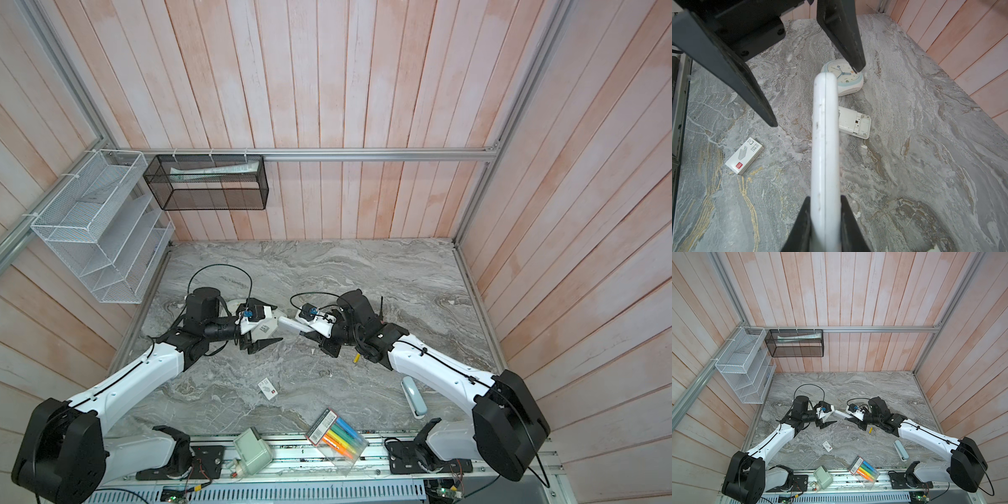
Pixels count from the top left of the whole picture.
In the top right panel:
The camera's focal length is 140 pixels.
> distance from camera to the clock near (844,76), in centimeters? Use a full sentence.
The range from the camera to the clock near (844,76) is 34.6 cm.
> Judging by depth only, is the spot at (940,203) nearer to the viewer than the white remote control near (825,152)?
no
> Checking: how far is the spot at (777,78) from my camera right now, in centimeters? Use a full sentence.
From the lens, the spot at (777,78) is about 34.4 cm away.
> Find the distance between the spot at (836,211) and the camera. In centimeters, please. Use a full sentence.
From where the picture was taken, the spot at (836,211) is about 7.1 cm away.
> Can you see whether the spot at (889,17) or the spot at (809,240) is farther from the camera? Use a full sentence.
Measured from the camera, the farther of the spot at (889,17) and the spot at (809,240) is the spot at (889,17).
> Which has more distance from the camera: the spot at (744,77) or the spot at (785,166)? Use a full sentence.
Of the pair the spot at (785,166) and the spot at (744,77), the one farther out is the spot at (785,166).
